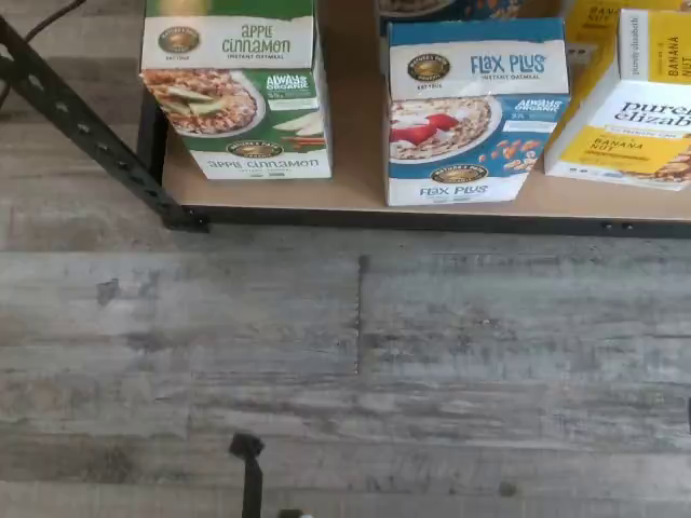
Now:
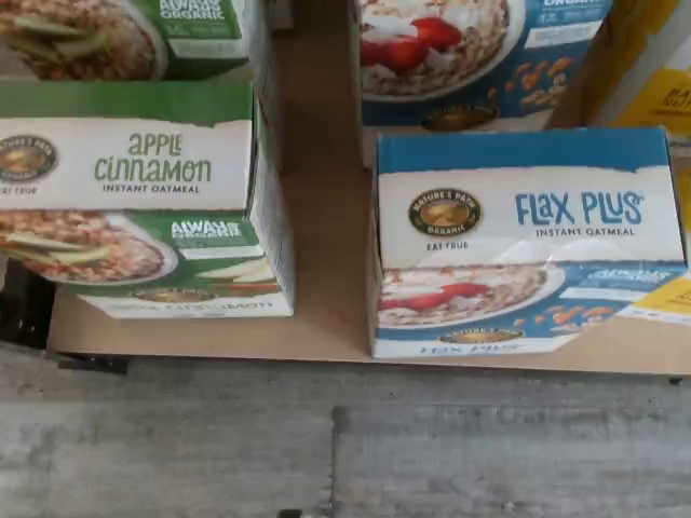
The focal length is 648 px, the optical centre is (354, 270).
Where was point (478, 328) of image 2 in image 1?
[456, 165]
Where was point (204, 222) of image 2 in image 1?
[286, 76]
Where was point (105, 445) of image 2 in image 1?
[195, 281]
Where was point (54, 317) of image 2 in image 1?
[164, 181]
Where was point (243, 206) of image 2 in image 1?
[309, 66]
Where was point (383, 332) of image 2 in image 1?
[393, 169]
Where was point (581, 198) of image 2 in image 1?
[509, 58]
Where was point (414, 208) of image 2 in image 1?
[410, 65]
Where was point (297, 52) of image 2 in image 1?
out of view
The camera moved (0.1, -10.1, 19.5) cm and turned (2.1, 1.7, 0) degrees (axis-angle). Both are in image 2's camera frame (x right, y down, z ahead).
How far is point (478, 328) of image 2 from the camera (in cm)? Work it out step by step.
Match in image 1: (456, 165)
Lens distortion: small
With the camera's turn undone = (456, 165) rotated by (-2.1, -1.7, 0) degrees = (436, 190)
Disparity in y = 190 - 328 = -138 px
Pixels from centre = 190 - 270 = -80 px
Depth = (focal length × move down - pixels from centre × move ahead) / disparity = (648 × (-10.1) - (-80) × 19.5) / (-138) = (-6544.8 - (-1560)) / (-138) = -4984.8 / (-138) = 36.1 cm
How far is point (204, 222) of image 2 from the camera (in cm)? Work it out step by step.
Match in image 1: (286, 76)
Lens distortion: small
With the camera's turn undone = (286, 76) rotated by (-2.1, -1.7, 0) degrees = (267, 101)
Disparity in y = 101 - 222 = -121 px
Pixels from centre = 101 - 270 = -169 px
Depth = (focal length × move down - pixels from centre × move ahead) / disparity = (648 × (-10.1) - (-169) × 19.5) / (-121) = (-6544.8 - (-3295.5)) / (-121) = -3249.3 / (-121) = 26.9 cm
